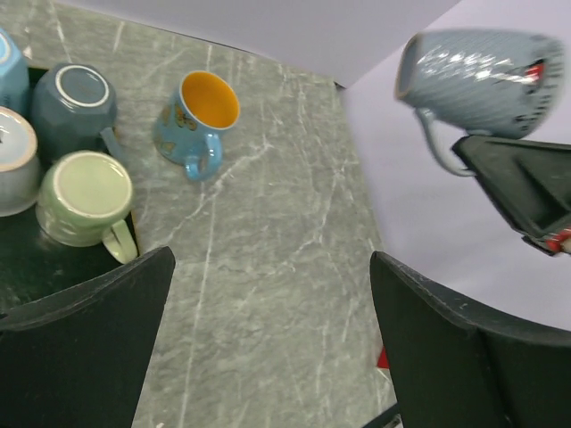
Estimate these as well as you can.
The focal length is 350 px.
> On which side of the gripper's jaws does the green mug at x=85, y=197 appear in the photo, left or right?
left
> gripper needs to avoid the slate-blue mug at x=76, y=98 — move left or right?
right
> To land on the slate-blue mug at x=76, y=98, should the green mug at x=85, y=197 move up or down on screen?
up
> If the gripper moves 50 centimeters straight forward, do its fingertips undershoot the position level with the slate-blue mug at x=76, y=98?
No
